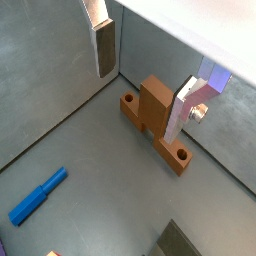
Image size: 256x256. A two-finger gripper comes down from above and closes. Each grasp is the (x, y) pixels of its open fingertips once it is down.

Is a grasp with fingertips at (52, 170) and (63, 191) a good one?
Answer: Yes

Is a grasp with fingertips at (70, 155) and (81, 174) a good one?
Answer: No

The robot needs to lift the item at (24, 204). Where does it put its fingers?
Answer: [[34, 186], [47, 209]]

